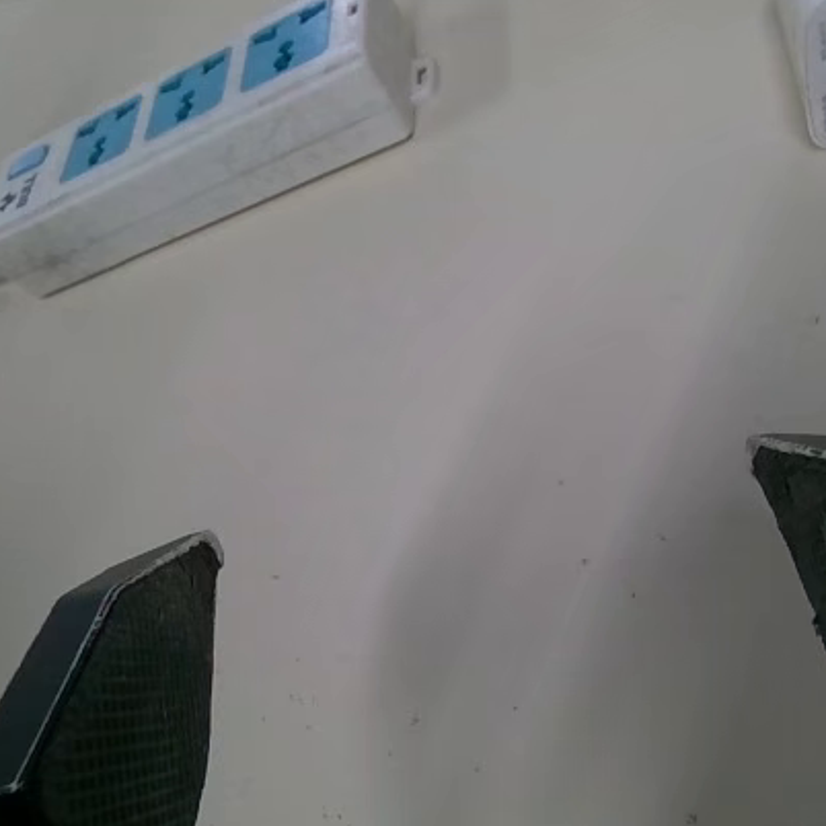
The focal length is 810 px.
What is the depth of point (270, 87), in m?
0.238
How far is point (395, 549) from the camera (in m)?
0.178
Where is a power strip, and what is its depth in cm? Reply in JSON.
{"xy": [309, 91], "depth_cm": 23.4}
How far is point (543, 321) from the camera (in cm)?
18.7
